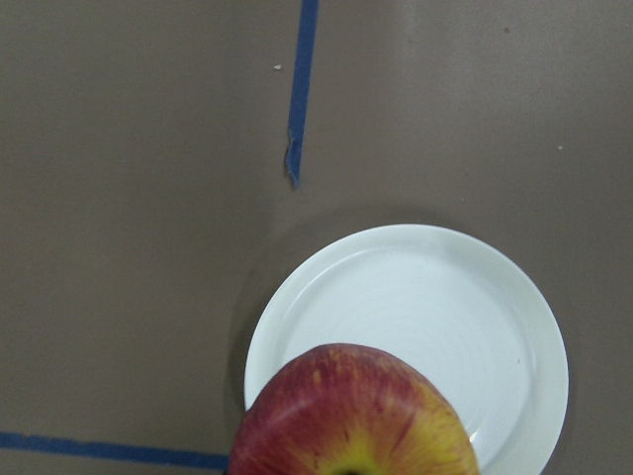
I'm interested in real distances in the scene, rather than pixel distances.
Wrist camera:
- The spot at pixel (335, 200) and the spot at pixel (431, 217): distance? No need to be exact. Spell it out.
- Six centimetres.
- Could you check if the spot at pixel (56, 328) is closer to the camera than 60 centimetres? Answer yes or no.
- Yes.
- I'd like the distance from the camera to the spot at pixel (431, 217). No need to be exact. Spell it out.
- Twenty-eight centimetres.
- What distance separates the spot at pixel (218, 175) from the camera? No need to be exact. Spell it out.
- Twenty-seven centimetres.
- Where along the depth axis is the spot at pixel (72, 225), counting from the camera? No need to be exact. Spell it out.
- Twenty-seven centimetres.
